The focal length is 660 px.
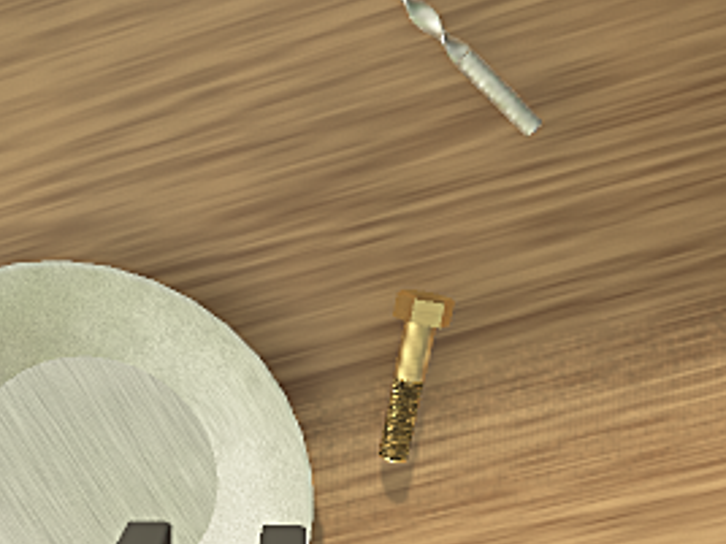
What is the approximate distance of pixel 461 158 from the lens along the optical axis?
0.827ft

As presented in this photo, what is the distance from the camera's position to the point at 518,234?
25.6 centimetres

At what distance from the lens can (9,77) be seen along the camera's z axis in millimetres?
239

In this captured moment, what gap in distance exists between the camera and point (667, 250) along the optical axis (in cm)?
26.0

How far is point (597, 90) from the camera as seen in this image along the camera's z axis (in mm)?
252

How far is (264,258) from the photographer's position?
9.92 inches

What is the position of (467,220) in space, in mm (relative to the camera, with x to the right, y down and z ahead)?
(38, -18, 255)

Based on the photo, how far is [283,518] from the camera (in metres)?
0.24

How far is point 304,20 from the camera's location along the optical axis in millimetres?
243
